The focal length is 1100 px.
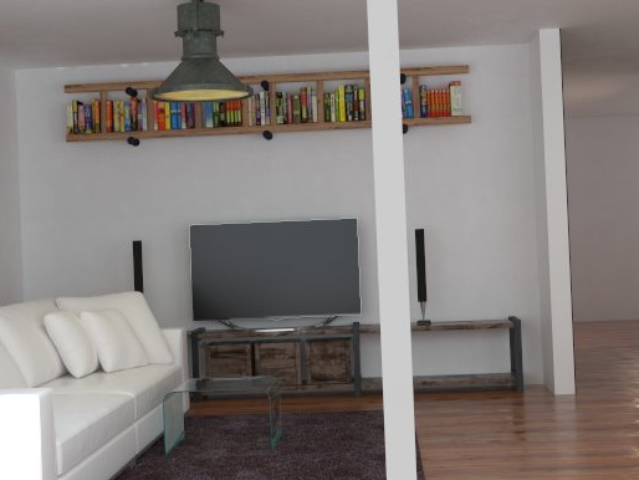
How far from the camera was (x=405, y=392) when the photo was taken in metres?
3.19

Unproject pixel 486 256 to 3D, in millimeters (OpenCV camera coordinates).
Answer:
(1232, 123, 8133)

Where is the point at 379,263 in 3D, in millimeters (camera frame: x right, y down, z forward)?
(175, 67, 3198)

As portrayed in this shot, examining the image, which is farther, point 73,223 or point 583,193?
point 583,193

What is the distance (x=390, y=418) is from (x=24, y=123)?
5841 mm

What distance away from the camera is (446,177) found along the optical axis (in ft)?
26.7

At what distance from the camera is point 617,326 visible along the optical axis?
12690 mm

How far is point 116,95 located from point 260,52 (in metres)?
1.16

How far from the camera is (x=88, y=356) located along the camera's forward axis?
242 inches

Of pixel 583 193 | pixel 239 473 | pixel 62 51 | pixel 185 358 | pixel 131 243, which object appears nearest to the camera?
pixel 239 473

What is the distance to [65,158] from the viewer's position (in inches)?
327

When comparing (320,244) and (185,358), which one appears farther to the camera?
(320,244)

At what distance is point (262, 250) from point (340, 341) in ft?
2.84

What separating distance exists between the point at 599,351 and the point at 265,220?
374 cm

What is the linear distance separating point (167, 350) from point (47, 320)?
2.99 ft

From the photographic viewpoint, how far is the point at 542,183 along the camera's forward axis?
7.72 m

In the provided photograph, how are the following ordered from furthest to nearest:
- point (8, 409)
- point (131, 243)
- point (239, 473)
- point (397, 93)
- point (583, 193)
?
point (583, 193), point (131, 243), point (239, 473), point (8, 409), point (397, 93)

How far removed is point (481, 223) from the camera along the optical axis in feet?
26.7

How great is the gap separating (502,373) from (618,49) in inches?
105

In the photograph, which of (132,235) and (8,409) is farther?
(132,235)

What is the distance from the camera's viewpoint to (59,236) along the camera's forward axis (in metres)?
8.30

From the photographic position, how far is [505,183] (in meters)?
8.13

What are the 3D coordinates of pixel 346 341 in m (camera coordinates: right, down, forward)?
(0.19, 0.72, 7.89)
